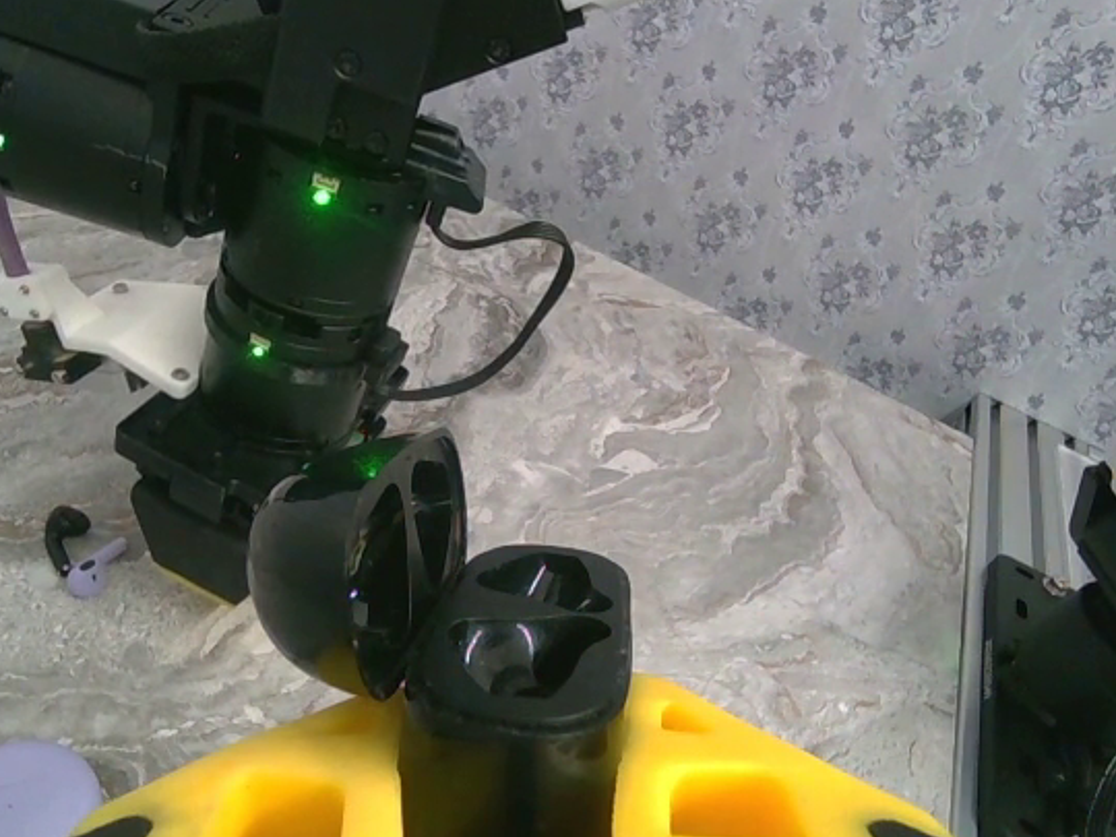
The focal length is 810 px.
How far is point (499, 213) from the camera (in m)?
0.682
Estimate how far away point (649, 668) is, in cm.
36.9
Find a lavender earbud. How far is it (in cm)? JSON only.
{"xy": [85, 579], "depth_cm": 32.0}
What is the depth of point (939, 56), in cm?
56.5
